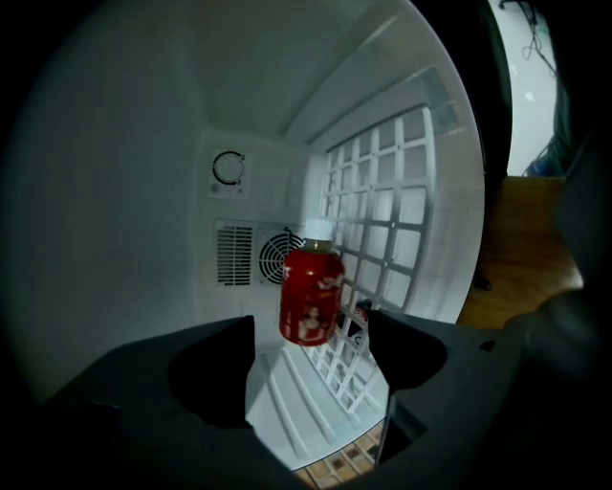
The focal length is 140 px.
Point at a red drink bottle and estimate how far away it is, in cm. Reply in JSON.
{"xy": [313, 297], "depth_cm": 12.9}
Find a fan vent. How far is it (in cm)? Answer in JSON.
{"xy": [272, 256], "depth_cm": 21.4}
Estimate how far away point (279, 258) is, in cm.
21.9
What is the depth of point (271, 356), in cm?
21.5
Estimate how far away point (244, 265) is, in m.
0.199
